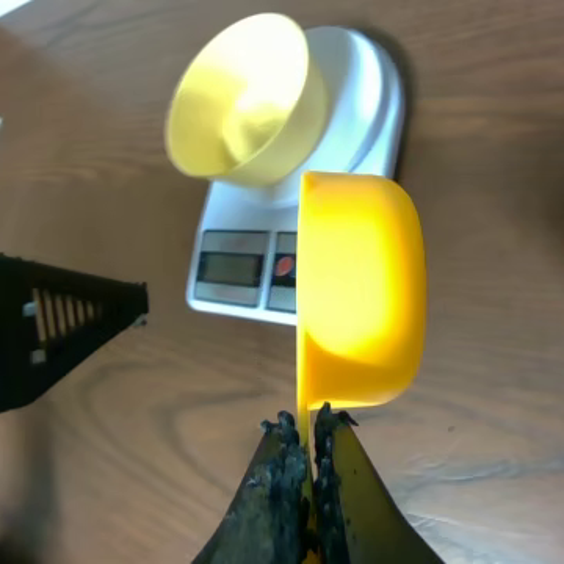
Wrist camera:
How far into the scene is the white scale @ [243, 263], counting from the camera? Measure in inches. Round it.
Approximately 15 in.
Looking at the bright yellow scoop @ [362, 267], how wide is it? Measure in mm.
About 26 mm across.
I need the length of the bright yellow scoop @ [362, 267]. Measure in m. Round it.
I'd say 0.05 m.
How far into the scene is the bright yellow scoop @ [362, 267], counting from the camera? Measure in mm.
Close to 99 mm.
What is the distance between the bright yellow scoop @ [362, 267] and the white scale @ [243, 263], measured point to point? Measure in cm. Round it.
Approximately 28 cm.
